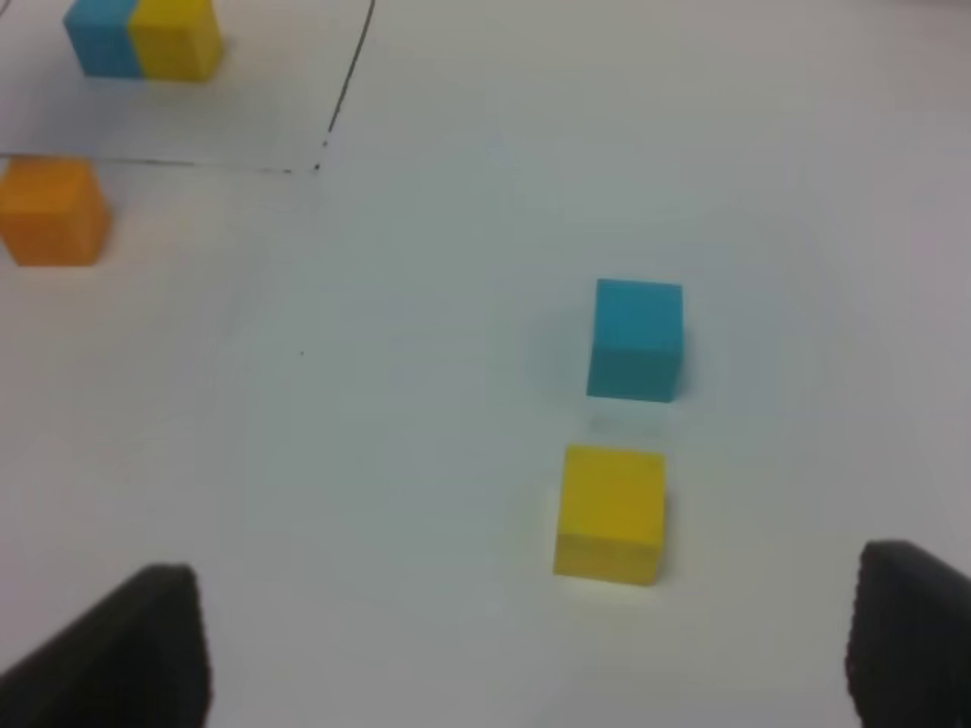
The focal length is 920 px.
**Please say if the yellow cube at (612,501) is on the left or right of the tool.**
right

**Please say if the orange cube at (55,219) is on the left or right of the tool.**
left

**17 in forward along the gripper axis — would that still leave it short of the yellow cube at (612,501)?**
no

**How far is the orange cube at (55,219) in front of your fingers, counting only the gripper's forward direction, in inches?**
roughly 14.1 in

